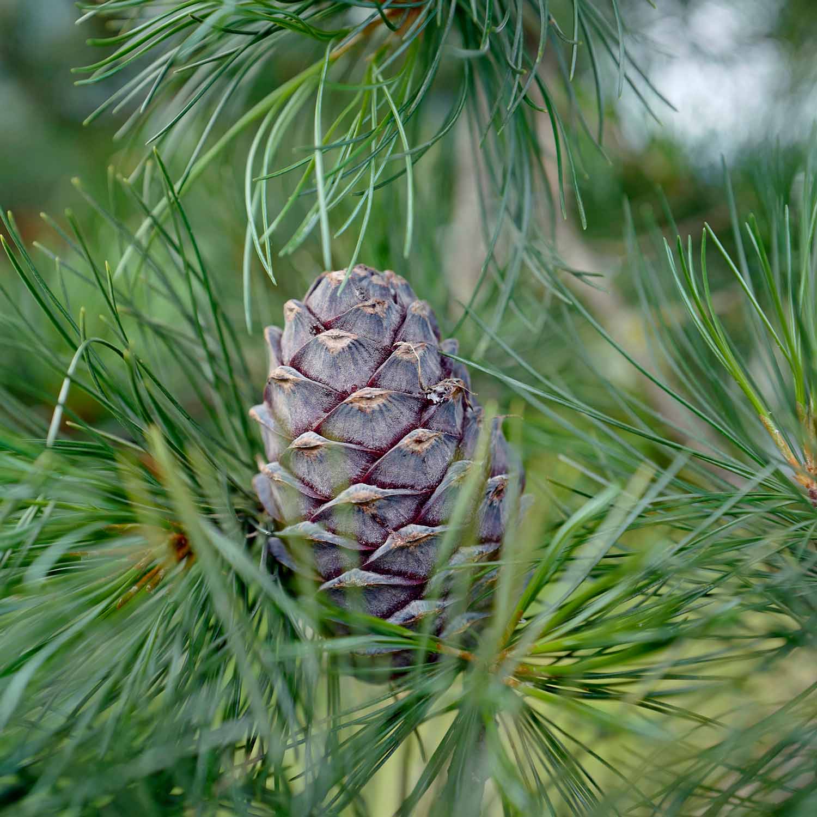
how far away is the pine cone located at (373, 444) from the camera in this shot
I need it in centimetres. Roughly 19.6 centimetres
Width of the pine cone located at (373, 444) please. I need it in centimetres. Roughly 4.6 centimetres
